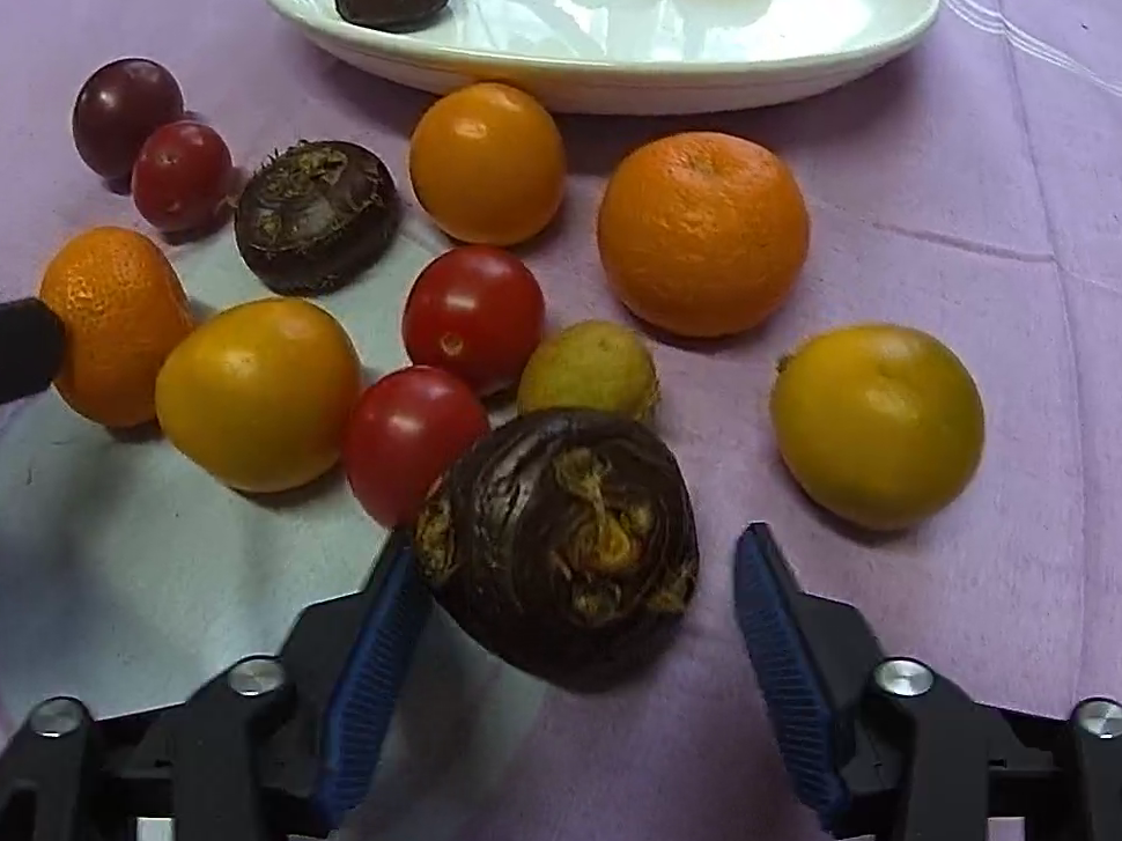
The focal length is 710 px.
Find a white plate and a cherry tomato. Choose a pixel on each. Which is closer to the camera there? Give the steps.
White plate: at (640, 34), depth ≈ 22.3 cm
Cherry tomato: at (473, 316), depth ≈ 13.4 cm
Compare the depths: 13.4 < 22.3
Closer: cherry tomato
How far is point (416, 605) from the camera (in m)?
0.107
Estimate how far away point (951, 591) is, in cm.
12.3
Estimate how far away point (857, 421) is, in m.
0.116
